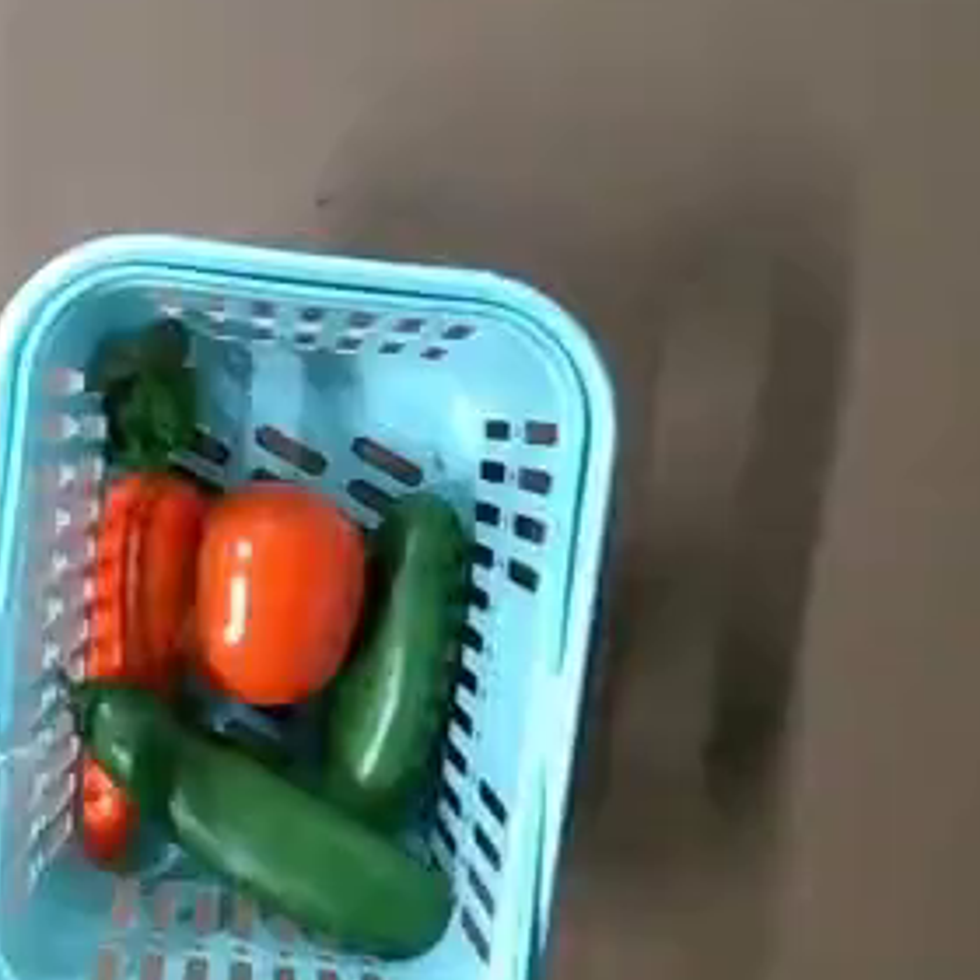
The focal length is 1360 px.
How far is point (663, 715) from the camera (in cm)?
59.8
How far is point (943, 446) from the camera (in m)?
0.58
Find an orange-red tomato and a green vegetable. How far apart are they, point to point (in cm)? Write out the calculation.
Orange-red tomato: at (281, 551), depth ≈ 51.1 cm
Green vegetable: at (320, 866), depth ≈ 52.2 cm
Difference in the image plane ≈ 12.1 cm
Depth difference = 52.2 − 51.1 = 1.1 cm
Distance = √(difference in the image plane² + depth difference²) = √(12.1² + 1.1²) = 12.1 cm
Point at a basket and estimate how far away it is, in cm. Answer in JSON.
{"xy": [365, 383], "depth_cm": 57.0}
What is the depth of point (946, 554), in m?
0.59
